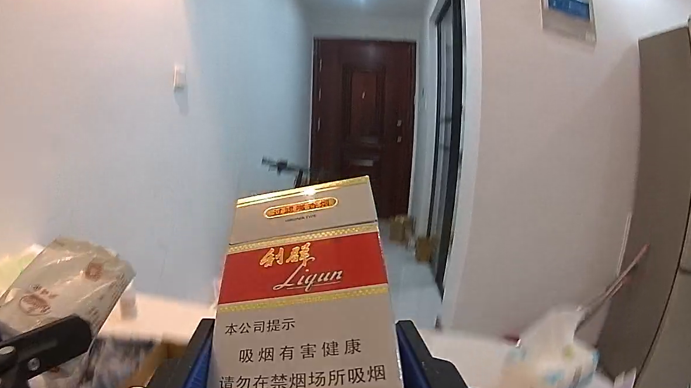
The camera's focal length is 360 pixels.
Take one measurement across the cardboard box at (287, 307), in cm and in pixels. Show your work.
True size ≈ 5.3 cm
Endpoints: (217, 316), (389, 295)
Size in pixels = √((389 − 217)² + (316 − 295)²) = 173 px
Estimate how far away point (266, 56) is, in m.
2.358
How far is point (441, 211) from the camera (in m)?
2.703
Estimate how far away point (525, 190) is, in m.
1.383
